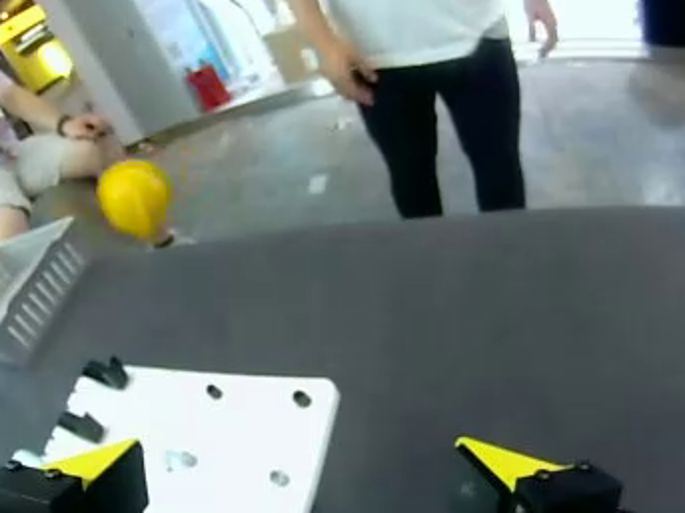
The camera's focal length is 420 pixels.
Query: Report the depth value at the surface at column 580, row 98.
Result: 184.6 centimetres
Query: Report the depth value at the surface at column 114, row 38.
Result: 241.8 centimetres
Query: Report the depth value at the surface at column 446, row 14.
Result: 62.0 centimetres
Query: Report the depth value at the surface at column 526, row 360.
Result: 26.0 centimetres
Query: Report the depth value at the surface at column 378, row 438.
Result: 25.8 centimetres
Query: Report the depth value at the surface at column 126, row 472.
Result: 8.3 centimetres
